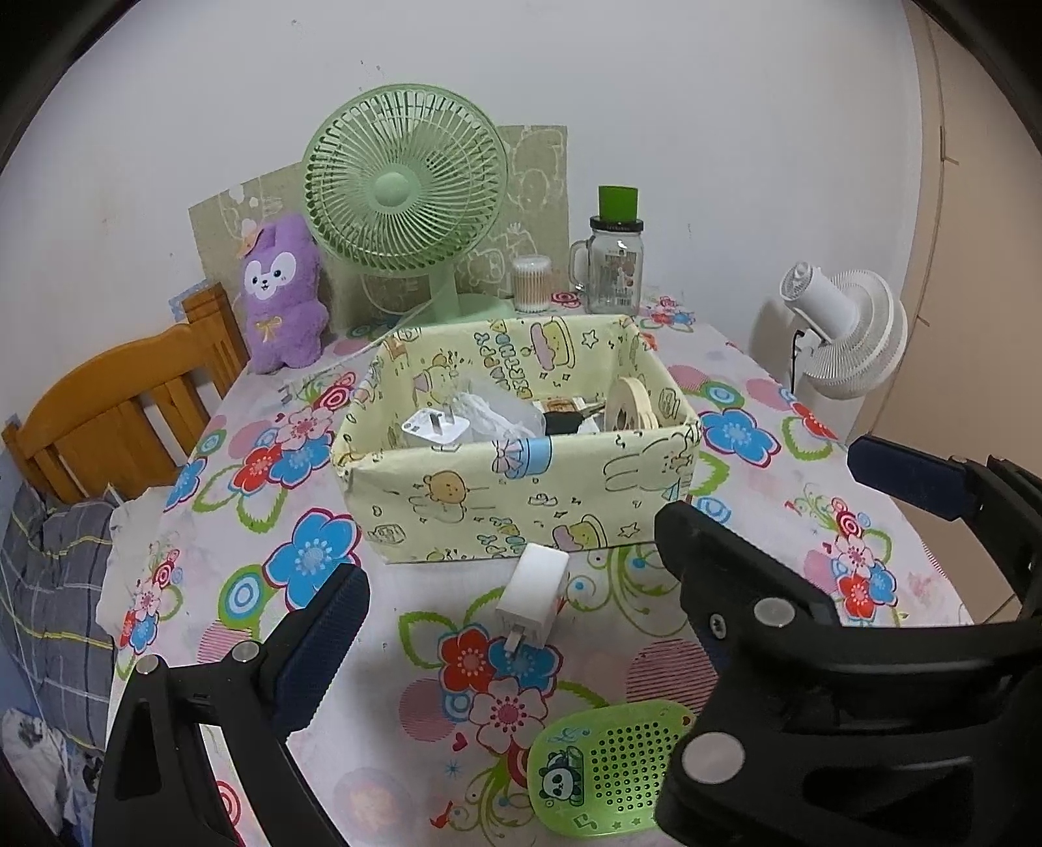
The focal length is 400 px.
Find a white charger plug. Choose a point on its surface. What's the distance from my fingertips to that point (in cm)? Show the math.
Where the fingertips would meet: at (524, 560), depth ≈ 13.1 cm
White charger plug: at (526, 610), depth ≈ 19.0 cm
Forward = object depth - fingertip depth = 19.0 - 13.1 = 5.9 cm
Right of the fingertips ≈ 0.1 cm
Down from the fingertips ≈ 4.2 cm
Straight-line distance = √(forward² + right² + down²) = √(5.9² + 0.1² + 4.2²) = 7.2 cm
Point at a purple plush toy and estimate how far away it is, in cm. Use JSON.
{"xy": [287, 318], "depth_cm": 44.7}
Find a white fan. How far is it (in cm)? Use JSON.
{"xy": [852, 295], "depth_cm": 54.6}
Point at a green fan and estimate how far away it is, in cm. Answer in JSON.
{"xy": [407, 166], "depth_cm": 28.6}
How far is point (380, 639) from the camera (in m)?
0.21
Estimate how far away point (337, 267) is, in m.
0.51
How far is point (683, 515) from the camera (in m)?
0.09
